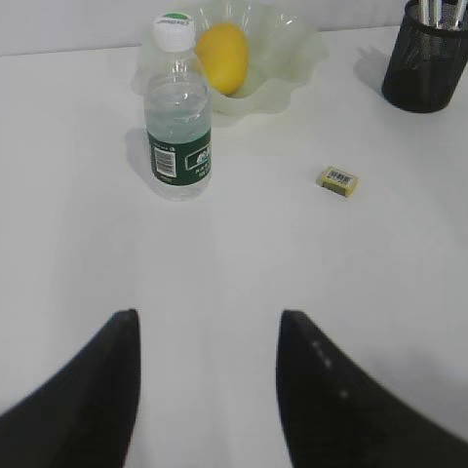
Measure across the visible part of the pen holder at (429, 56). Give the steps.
Physical span ≈ 7.5 cm
Edges: (395, 44), (465, 64)
Span in pixels = sqrt((465 - 395)^2 + (64 - 44)^2) = 73 px
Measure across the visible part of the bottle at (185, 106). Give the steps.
Physical span ≈ 5.7 cm
Edges: (144, 106), (211, 106)
Span in pixels = 211 - 144 = 67 px
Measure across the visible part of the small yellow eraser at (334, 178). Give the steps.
Physical span ≈ 3.6 cm
Edges: (321, 173), (355, 188)
Span in pixels = sqrt((355 - 321)^2 + (188 - 173)^2) = 37 px
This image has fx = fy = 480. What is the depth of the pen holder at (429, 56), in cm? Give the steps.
Depth = focal length * physical span / span in pixels = 480 * 7.5 / 73 = 49.3 cm
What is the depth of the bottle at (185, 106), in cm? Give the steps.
Depth = focal length * physical span / span in pixels = 480 * 5.7 / 67 = 40.8 cm
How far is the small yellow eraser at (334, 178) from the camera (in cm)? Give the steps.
Depth = focal length * physical span / span in pixels = 480 * 3.6 / 37 = 46.7 cm
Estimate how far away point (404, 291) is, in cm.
40.2
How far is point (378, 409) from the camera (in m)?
0.076
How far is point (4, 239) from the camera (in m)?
0.449
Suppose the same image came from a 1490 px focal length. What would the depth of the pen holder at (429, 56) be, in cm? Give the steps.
Depth = focal length * physical span / span in pixels = 1490 * 7.5 / 73 = 153.1 cm
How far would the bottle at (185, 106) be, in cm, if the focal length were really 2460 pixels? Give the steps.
Depth = focal length * physical span / span in pixels = 2460 * 5.7 / 67 = 209.3 cm
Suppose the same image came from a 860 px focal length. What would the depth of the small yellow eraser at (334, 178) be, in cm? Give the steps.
Depth = focal length * physical span / span in pixels = 860 * 3.6 / 37 = 83.7 cm
